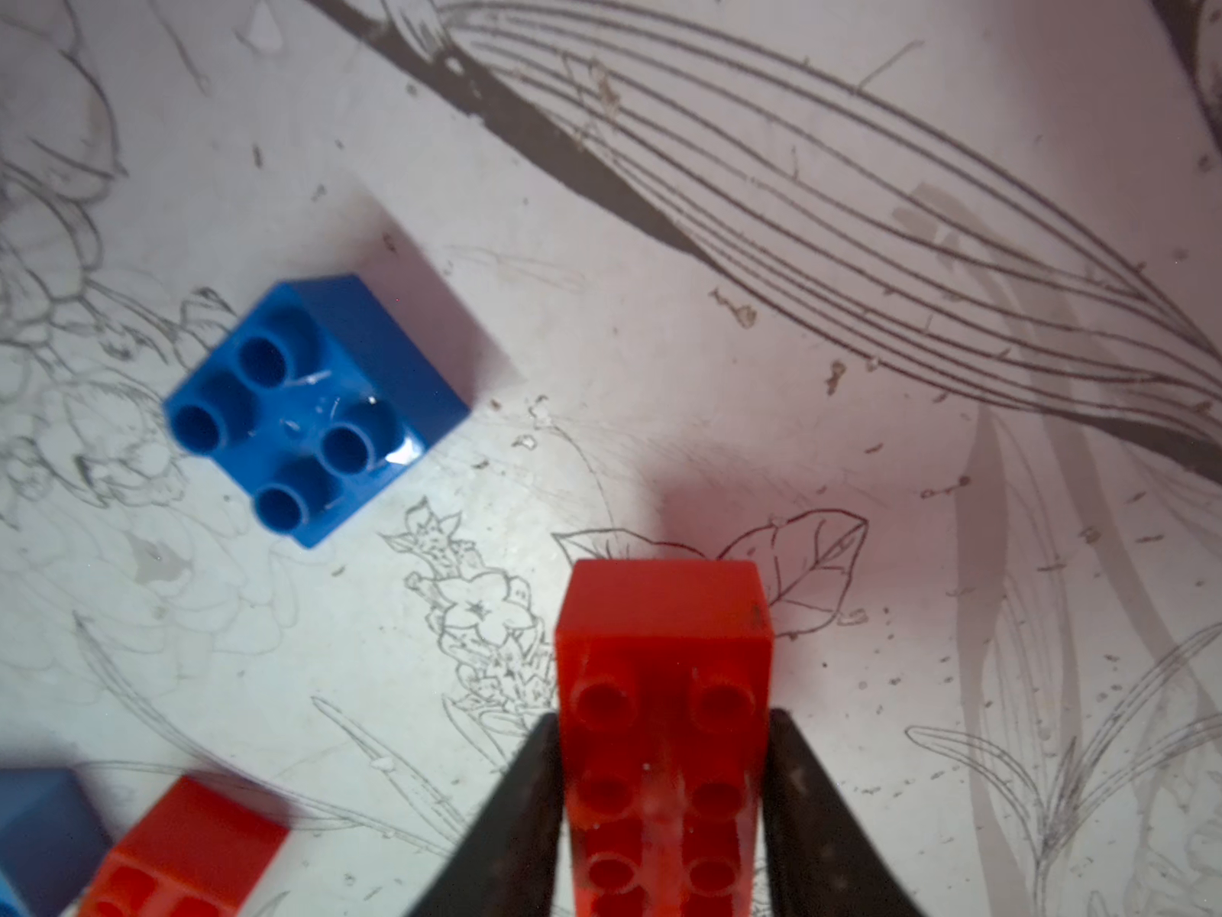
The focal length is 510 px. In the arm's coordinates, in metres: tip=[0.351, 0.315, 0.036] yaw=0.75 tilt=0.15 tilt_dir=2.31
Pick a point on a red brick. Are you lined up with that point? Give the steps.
Red brick: at (661, 714)
Where the gripper would land: (668, 741)
Error right in the picture ≈ -0.001 m
Error up in the picture ≈ 0.018 m
Picture right, in the arm's axes = (cos(yaw), sin(yaw)) = (cos(0.75), sin(0.75)) = (0.732, 0.682)
Picture up, in the arm's axes = (-sin(yaw), cos(yaw)) = (-0.682, 0.732)
Move = error right × picture right + error up × picture up = -0.001 × (0.732, 0.682) + 0.018 × (-0.682, 0.732) = (-0.013, 0.012) m
Goal = tip + move = (0.351, 0.315) + (-0.013, 0.012) = (0.338, 0.327) m
Distance to move = √((-0.013)² + 0.012²) = 0.018 m
Lined up (within 0.02 m)? 0.018 < 0.02, so yes
